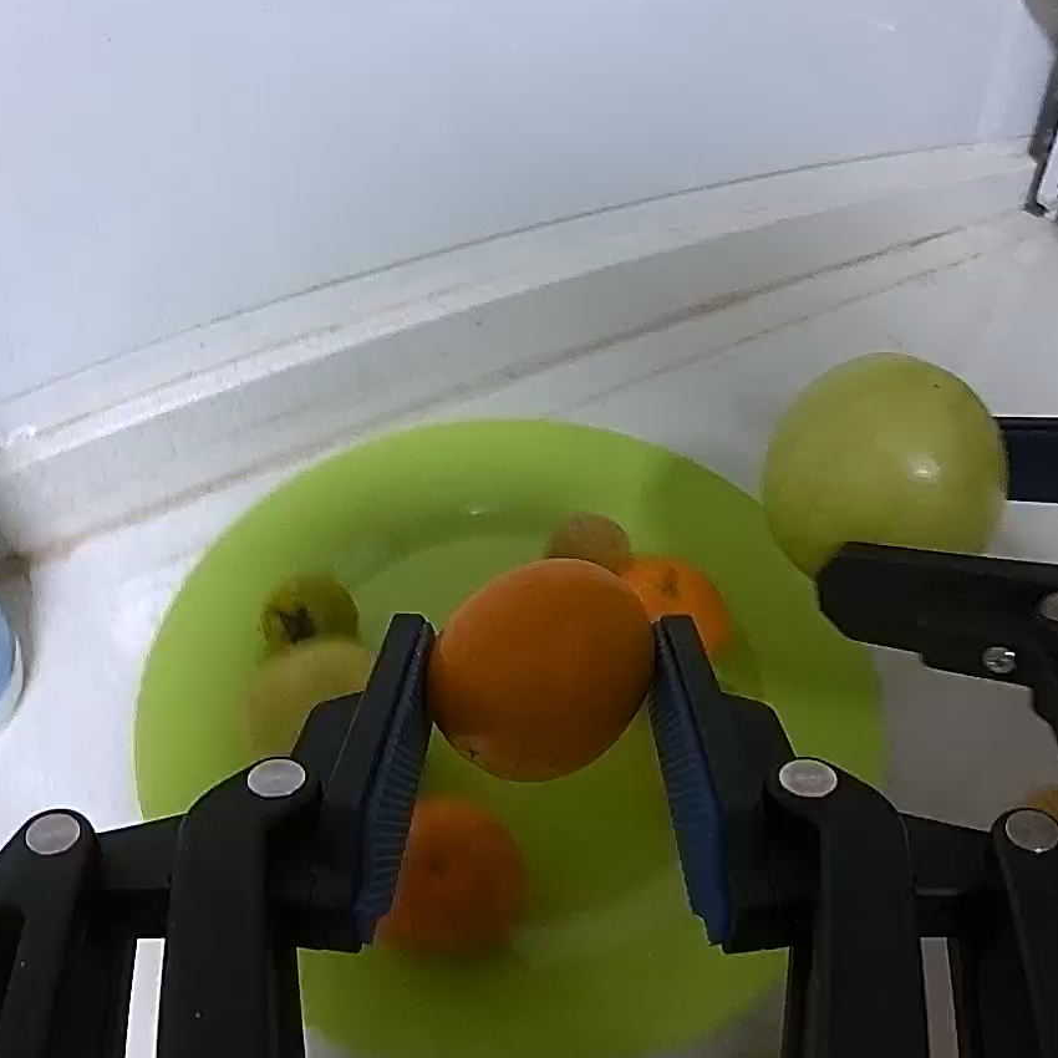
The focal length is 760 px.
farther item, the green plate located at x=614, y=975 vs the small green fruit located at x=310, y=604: small green fruit
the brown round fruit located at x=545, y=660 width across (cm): 3.0
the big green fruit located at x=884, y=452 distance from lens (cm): 12.2
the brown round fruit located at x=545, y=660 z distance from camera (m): 0.103
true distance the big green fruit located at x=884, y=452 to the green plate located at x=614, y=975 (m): 0.140
